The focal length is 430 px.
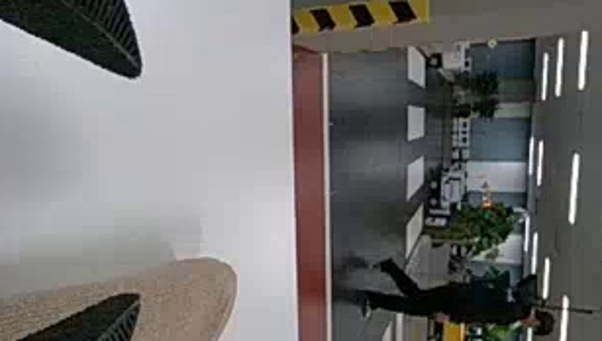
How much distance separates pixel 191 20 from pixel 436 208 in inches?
375.66

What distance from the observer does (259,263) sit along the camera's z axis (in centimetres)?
46.9

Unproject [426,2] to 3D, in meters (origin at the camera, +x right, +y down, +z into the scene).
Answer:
(0.550, -0.735, 1.868)

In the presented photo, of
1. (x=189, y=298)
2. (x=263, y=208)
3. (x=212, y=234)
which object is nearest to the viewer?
(x=189, y=298)

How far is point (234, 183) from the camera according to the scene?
0.418 meters

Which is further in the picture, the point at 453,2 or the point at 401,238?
the point at 401,238

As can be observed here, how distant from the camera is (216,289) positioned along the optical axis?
313 mm

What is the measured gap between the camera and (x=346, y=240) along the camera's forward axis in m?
3.750

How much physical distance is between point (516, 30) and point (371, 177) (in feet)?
8.156

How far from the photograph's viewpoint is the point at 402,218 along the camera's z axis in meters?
6.357

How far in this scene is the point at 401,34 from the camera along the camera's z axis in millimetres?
2262

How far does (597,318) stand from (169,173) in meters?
7.129

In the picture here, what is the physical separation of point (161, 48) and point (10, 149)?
13.6 cm

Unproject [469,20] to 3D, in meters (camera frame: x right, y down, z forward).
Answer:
(0.786, -0.699, 1.978)

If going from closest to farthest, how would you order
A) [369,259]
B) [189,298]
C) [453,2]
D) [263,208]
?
[189,298], [263,208], [453,2], [369,259]

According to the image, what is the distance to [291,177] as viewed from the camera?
1.745 feet

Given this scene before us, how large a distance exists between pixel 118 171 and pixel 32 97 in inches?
2.86

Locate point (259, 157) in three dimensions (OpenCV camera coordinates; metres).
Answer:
(-0.044, -0.013, 0.462)

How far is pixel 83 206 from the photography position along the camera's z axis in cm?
26.4

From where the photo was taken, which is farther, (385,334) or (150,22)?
(385,334)

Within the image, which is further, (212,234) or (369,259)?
(369,259)

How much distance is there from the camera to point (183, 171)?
1.147ft

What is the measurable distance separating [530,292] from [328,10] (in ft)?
18.636
